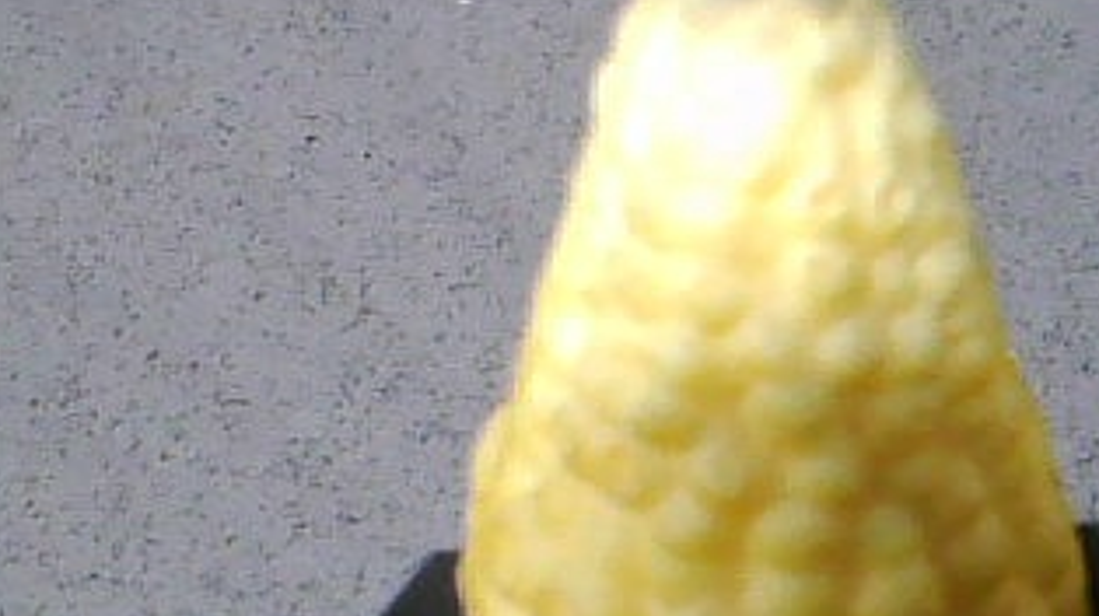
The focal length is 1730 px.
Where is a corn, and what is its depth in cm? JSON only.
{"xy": [775, 572], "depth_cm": 9.0}
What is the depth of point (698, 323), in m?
0.088
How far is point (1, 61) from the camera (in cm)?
58.6
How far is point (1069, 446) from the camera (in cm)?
43.6
